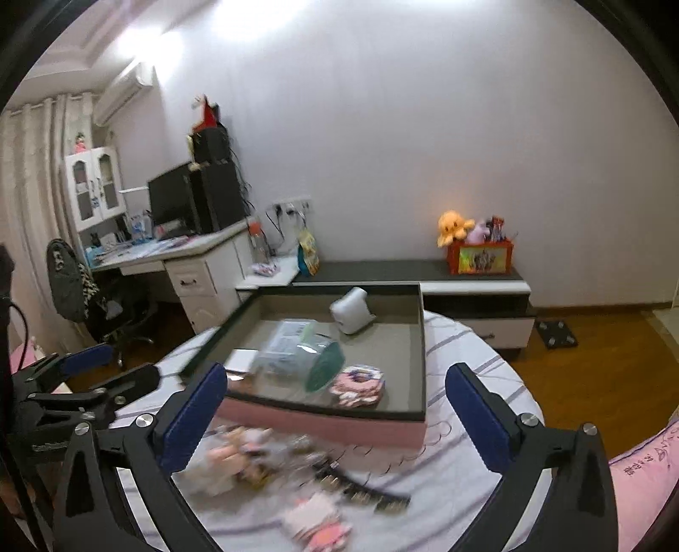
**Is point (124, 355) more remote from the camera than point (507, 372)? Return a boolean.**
true

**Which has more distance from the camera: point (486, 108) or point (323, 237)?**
point (323, 237)

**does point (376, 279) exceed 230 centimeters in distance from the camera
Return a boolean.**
false

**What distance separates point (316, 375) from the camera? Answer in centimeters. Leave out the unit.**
27.4

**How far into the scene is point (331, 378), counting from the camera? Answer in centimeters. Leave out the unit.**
28.4

